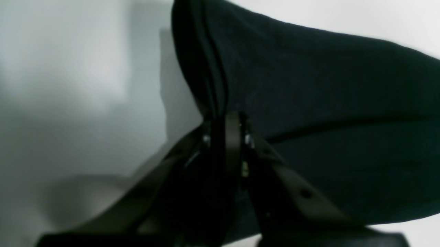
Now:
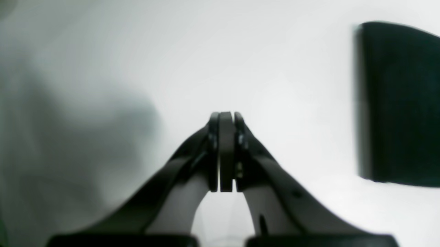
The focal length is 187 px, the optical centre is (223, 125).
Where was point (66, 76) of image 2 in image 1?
out of view
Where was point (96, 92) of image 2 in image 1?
out of view
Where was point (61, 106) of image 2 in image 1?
out of view
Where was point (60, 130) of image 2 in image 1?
out of view
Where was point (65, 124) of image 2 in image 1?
out of view
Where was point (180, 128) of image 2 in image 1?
hidden
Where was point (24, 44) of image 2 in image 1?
out of view
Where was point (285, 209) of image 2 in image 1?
on the gripper
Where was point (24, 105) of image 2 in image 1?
out of view
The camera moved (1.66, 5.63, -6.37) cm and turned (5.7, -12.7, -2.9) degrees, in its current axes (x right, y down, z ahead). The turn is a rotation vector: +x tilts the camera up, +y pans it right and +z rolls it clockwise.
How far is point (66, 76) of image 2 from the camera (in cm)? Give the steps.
Same point in image 1: out of view, so can't triangulate
Depth by eye ≈ 23.8 cm
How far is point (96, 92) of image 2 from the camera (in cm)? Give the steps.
Same point in image 1: out of view, so can't triangulate
Depth by eye ≈ 23.1 cm
